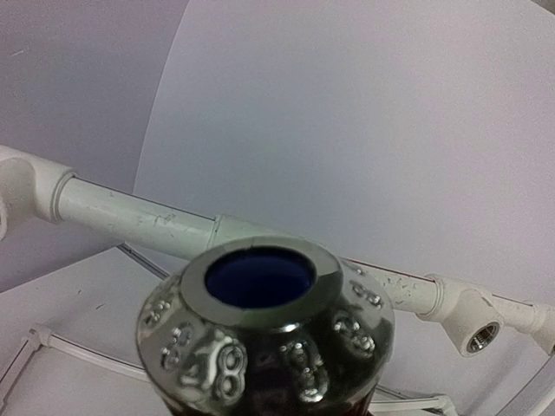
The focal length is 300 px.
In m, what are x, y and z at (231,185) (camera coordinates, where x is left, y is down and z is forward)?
(0.086, -0.050, 0.648)

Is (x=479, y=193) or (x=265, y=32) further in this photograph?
(x=265, y=32)

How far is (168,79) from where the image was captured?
65.7 cm

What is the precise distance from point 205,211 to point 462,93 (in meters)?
0.602

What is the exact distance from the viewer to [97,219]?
130mm

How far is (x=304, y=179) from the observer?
589mm

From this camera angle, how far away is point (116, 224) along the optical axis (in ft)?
0.432

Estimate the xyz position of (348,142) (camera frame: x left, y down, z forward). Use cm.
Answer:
(-14.6, -12.6, 54.5)

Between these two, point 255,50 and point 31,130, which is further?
point 255,50

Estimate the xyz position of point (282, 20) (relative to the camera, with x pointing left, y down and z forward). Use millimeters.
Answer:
(-23, -395, 542)

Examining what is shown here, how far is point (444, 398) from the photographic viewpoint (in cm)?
55.1

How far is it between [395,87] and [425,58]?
3.45 inches

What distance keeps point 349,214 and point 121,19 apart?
60.6cm

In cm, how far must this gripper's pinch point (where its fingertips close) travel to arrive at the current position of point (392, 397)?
69.6

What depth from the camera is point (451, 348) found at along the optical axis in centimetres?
54.1

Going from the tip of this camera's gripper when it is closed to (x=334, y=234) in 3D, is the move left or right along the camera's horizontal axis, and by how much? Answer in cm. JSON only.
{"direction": "right", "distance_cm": 12.4}

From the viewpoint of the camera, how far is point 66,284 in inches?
21.28

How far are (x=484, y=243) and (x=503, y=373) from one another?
1.209 feet

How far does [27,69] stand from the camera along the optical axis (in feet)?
1.128

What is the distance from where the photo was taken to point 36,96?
38.7 cm

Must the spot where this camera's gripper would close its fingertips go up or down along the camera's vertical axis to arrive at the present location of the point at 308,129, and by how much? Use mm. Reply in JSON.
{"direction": "up", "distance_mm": 206}

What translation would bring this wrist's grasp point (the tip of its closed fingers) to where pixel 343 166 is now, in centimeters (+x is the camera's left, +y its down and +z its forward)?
(-13.6, -13.2, 46.2)

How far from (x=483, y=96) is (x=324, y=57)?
1.046 ft

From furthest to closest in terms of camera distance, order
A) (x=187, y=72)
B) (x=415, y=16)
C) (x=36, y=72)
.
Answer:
1. (x=187, y=72)
2. (x=415, y=16)
3. (x=36, y=72)

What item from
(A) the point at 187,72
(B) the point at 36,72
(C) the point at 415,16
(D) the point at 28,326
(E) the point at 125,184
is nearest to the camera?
(B) the point at 36,72

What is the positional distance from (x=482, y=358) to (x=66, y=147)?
102.0cm
